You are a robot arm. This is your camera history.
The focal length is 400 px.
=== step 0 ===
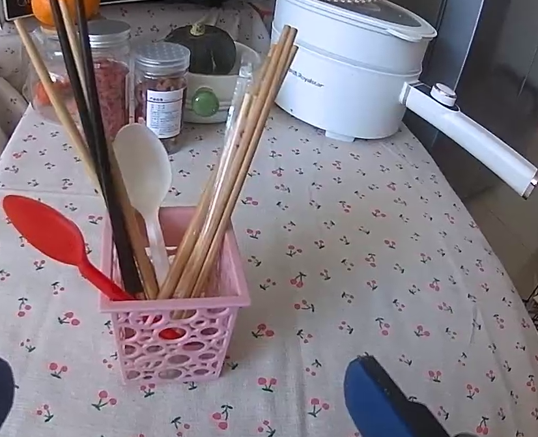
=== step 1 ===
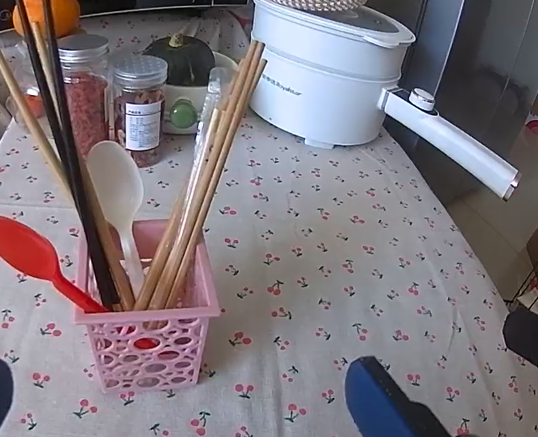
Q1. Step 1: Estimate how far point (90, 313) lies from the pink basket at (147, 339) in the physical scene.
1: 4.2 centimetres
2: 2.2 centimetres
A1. 1

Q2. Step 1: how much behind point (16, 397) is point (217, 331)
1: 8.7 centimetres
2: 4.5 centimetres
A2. 1

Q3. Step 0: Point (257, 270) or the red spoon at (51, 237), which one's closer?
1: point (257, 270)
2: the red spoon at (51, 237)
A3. 2

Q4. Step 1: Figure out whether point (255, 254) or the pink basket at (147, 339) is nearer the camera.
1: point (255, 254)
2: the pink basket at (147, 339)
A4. 2

